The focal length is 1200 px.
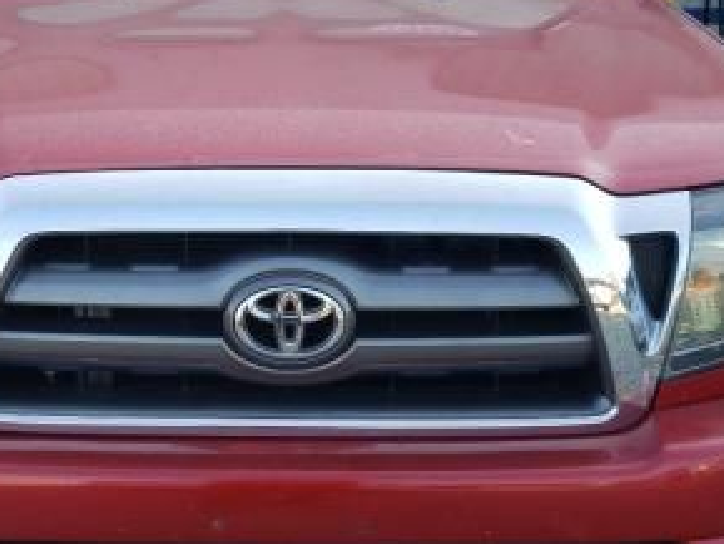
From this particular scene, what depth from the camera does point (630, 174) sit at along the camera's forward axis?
1.71m

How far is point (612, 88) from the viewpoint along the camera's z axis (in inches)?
77.7

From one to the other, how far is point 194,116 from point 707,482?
876mm

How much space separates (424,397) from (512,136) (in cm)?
39

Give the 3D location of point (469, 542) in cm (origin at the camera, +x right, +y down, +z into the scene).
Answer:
(14, 36, 167)

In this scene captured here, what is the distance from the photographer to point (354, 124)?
5.71 ft

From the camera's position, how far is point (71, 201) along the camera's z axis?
160 centimetres

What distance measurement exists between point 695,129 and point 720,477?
52 centimetres

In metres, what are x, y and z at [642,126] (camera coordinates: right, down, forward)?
(0.42, -0.22, 1.83)

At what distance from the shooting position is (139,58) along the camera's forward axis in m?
2.02

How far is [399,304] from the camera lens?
1.64 meters

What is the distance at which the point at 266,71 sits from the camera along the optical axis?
6.40ft

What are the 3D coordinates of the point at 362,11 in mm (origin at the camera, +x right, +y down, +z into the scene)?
(0, -529, 2401)

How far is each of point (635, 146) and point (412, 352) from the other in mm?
450

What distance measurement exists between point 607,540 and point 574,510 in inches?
2.7

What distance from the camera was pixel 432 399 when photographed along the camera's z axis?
1.72 meters

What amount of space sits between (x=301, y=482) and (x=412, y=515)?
0.15 metres

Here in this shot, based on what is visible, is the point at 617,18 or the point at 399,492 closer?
the point at 399,492

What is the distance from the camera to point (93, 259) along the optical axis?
64.5 inches

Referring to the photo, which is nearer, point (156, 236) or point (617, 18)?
point (156, 236)

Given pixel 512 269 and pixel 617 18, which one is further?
pixel 617 18
